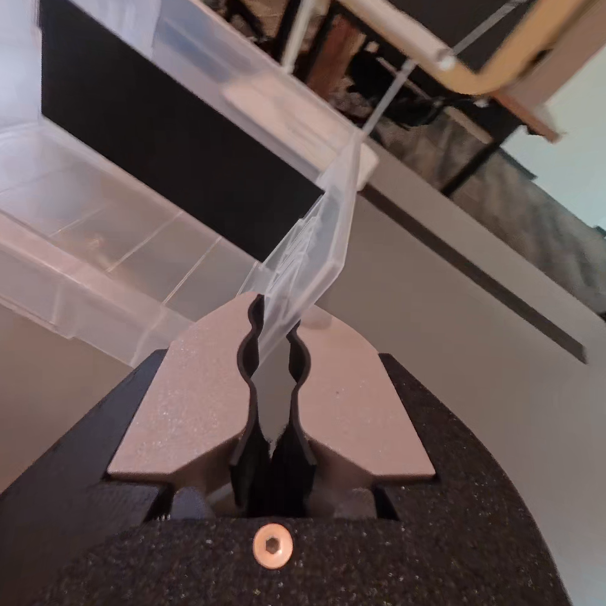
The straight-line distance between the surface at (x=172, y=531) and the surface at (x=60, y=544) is 19 millimeters.
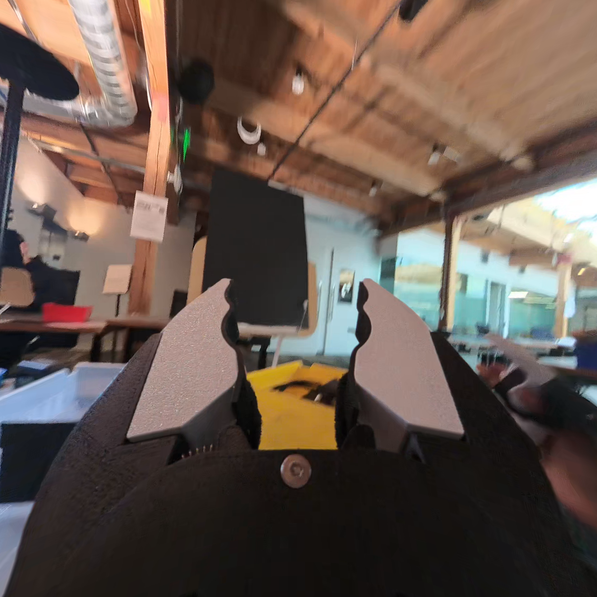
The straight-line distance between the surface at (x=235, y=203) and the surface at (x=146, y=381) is 689 millimeters.
